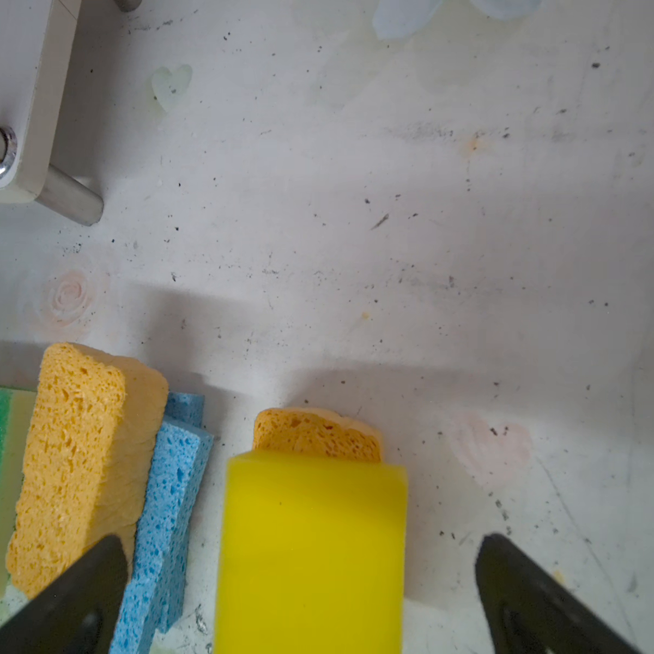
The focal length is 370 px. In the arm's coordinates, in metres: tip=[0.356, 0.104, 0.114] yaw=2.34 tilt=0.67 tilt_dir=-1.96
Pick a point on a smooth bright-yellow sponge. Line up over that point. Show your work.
Smooth bright-yellow sponge: at (313, 530)
Going straight down, the gripper lands at: (333, 509)
Error right in the picture ≈ -0.008 m
Error up in the picture ≈ -0.006 m
Picture right, in the arm's axes = (cos(yaw), sin(yaw)) = (cos(2.34), sin(2.34)) = (-0.696, 0.718)
Picture up, in the arm's axes = (-sin(yaw), cos(yaw)) = (-0.718, -0.696)
Move = error right · picture right + error up · picture up = -0.008 · (-0.696, 0.718) + (-0.006) · (-0.718, -0.696) = (0.010, -0.002) m
Goal = tip + move = (0.356, 0.104) + (0.010, -0.002) = (0.366, 0.102) m
Distance to move = √(0.010² + (-0.002)²) = 0.010 m
Lined up before the move (within 0.02 m)? 0.010 < 0.02, so yes
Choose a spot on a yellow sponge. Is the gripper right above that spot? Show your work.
Yellow sponge: at (102, 393)
Going straight down, the gripper lands at: (333, 509)
Error right in the picture ≈ -0.109 m
Error up in the picture ≈ 0.041 m
Picture right, in the arm's axes = (cos(yaw), sin(yaw)) = (cos(2.34), sin(2.34)) = (-0.696, 0.718)
Picture up, in the arm's axes = (-sin(yaw), cos(yaw)) = (-0.718, -0.696)
Move = error right · picture right + error up · picture up = -0.109 · (-0.696, 0.718) + 0.041 · (-0.718, -0.696) = (0.046, -0.107) m
Goal = tip + move = (0.356, 0.104) + (0.046, -0.107) = (0.402, -0.003) m
Distance to move = √(0.046² + (-0.107)²) = 0.116 m
Lined up (within 0.02 m)? 0.116 ≥ 0.02, so no
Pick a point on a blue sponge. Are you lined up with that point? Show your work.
Blue sponge: at (153, 598)
Going straight down, the gripper lands at: (333, 509)
Error right in the picture ≈ -0.102 m
Error up in the picture ≈ -0.055 m
Picture right, in the arm's axes = (cos(yaw), sin(yaw)) = (cos(2.34), sin(2.34)) = (-0.696, 0.718)
Picture up, in the arm's axes = (-sin(yaw), cos(yaw)) = (-0.718, -0.696)
Move = error right · picture right + error up · picture up = -0.102 · (-0.696, 0.718) + (-0.055) · (-0.718, -0.696) = (0.110, -0.035) m
Goal = tip + move = (0.356, 0.104) + (0.110, -0.035) = (0.466, 0.069) m
Distance to move = √(0.110² + (-0.035)²) = 0.115 m
Lined up (within 0.02 m)? 0.115 ≥ 0.02, so no
